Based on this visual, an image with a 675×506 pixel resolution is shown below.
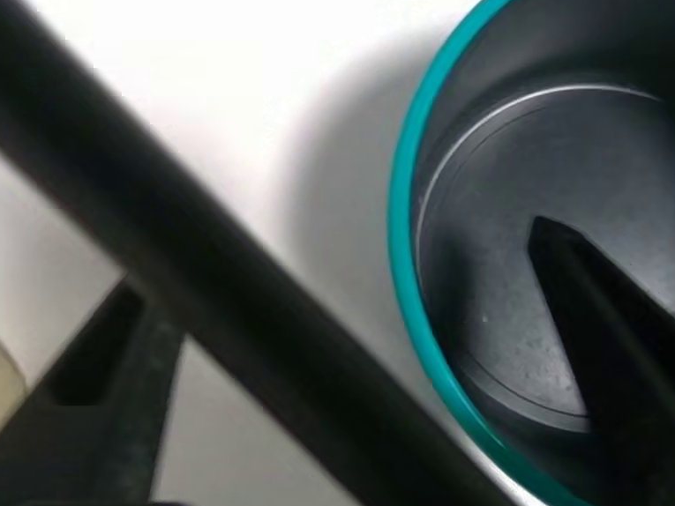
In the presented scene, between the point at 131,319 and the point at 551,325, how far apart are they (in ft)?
0.373

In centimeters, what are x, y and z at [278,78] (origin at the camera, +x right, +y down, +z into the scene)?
(-1.8, -5.3, 17.3)

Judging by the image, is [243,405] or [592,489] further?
[243,405]

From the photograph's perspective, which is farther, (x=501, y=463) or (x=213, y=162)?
(x=213, y=162)

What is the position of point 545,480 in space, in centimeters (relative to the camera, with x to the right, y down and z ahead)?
(3.3, 3.7, 9.3)

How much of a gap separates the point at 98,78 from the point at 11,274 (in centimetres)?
6.8

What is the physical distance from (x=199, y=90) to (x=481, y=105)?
8.5cm

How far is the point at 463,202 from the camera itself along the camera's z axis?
163 mm

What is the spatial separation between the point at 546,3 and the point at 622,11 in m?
0.024

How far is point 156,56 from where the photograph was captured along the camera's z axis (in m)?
0.177

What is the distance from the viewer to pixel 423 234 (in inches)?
6.42

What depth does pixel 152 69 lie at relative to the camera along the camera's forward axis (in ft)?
0.580

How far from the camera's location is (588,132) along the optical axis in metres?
0.162

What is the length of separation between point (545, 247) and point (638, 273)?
0.055m

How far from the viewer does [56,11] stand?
0.598 feet

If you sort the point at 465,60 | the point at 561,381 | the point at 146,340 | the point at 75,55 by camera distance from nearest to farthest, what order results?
the point at 146,340 < the point at 465,60 < the point at 561,381 < the point at 75,55

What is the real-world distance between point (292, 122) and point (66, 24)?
84mm

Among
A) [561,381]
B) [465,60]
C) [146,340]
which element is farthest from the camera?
[561,381]

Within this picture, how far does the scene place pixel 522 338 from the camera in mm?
158

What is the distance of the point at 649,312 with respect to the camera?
0.097 meters

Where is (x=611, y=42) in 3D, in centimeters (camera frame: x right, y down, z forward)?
(6.9, -5.3, 14.3)

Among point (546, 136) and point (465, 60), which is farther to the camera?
point (546, 136)

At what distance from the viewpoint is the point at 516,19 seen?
4.59 inches
